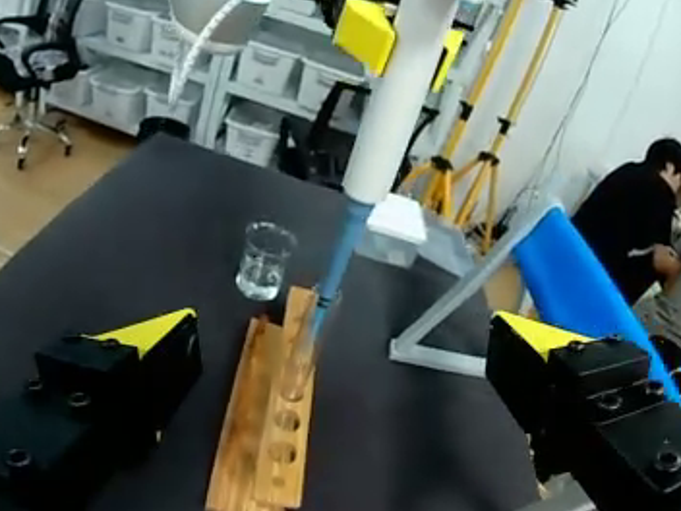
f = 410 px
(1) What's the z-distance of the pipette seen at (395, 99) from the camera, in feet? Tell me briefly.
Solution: 0.6 feet or so.
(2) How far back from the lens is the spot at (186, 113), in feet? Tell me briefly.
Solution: 6.3 feet, roughly.
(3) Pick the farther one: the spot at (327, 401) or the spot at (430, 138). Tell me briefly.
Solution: The spot at (430, 138), it's more distant.
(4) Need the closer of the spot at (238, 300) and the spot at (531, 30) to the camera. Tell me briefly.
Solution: Should be the spot at (238, 300).
